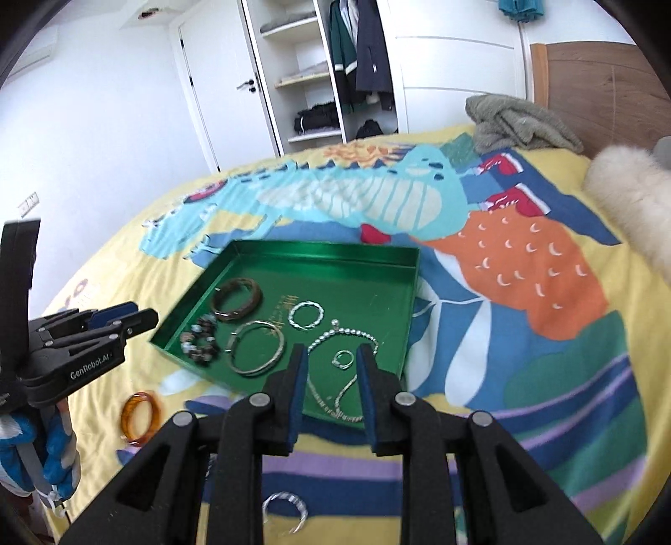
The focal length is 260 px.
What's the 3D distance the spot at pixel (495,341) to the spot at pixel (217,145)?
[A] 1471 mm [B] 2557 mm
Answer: B
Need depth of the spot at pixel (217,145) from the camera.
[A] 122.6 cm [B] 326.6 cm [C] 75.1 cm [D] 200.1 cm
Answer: D
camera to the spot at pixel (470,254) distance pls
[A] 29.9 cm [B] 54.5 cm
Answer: A
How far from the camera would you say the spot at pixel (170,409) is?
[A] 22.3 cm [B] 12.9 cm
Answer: A
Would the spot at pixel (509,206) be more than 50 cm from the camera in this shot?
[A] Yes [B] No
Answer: B
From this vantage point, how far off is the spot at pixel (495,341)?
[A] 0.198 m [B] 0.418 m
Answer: A
